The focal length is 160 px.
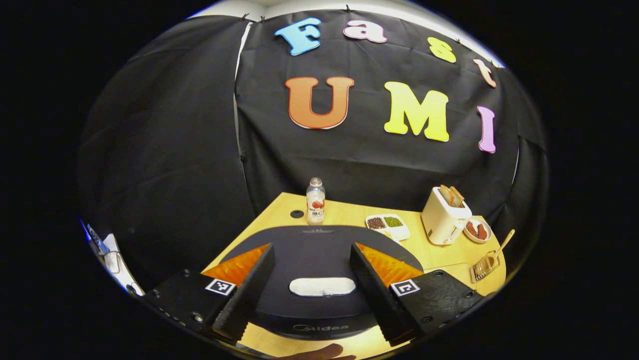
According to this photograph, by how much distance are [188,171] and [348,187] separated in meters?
0.81

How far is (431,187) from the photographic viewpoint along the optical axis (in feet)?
2.04

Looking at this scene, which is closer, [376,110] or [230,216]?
[376,110]

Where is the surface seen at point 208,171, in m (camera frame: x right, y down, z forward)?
(-0.575, -0.059, 0.693)

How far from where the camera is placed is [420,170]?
61.4 cm

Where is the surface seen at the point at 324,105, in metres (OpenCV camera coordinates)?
(0.027, -0.378, 0.634)

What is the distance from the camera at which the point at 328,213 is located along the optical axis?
2.181 feet

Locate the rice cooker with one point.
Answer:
(319, 260)

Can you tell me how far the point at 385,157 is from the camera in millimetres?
647

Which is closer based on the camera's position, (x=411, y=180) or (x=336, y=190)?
(x=411, y=180)

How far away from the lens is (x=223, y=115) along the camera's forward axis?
66.8cm

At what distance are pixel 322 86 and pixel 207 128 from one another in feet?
1.97

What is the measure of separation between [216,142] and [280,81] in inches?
18.81

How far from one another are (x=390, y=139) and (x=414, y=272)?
0.65 meters

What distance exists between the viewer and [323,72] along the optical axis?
563mm

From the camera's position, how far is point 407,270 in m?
0.08

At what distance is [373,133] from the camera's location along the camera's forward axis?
0.62 meters
